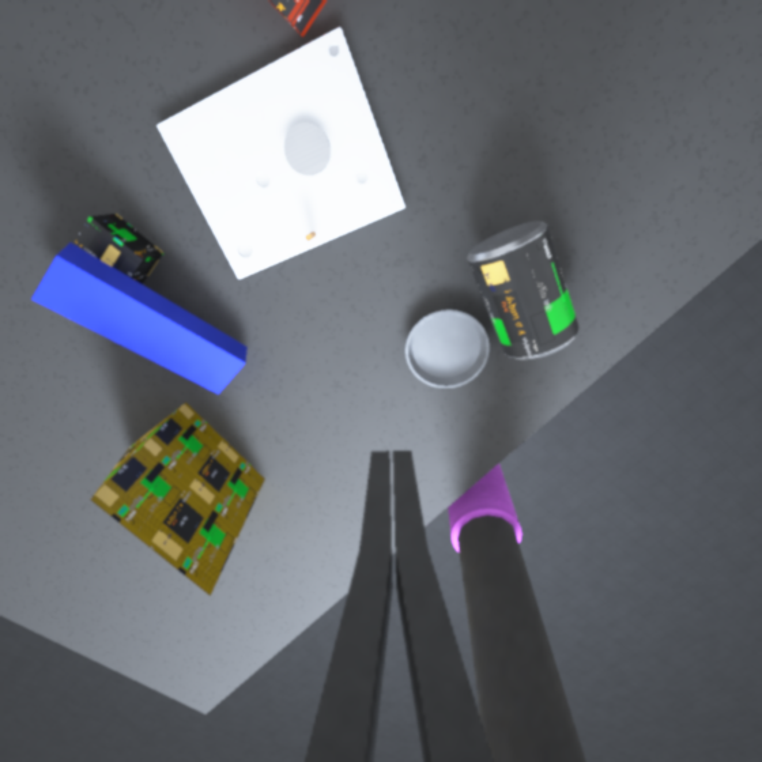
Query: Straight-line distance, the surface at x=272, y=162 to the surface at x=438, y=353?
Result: 25 cm
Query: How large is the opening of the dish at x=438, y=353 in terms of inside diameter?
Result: 8 cm
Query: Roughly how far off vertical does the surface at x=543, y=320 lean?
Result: 85°
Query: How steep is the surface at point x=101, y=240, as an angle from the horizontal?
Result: 0°
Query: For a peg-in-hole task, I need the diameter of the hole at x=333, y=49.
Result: 1 cm
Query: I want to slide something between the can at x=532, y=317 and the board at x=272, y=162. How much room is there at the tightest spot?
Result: 7 cm
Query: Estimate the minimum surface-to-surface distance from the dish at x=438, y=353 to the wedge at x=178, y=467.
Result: 25 cm
